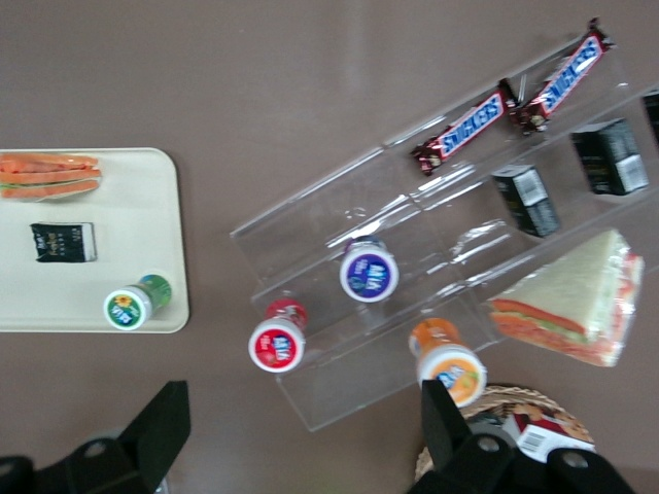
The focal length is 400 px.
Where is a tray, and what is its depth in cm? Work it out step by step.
Position in the image: (134, 206)
Opposite edges: (94, 149), (94, 331)
Size in the image = 331 - 149 = 182 px
Real size ~ 26.8 cm
Depth = focal length * real size / size in the image = 400 * 26.8 / 182 = 58.9 cm
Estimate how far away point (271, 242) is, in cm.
56.0
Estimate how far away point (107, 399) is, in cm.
62.0
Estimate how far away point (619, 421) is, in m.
0.599
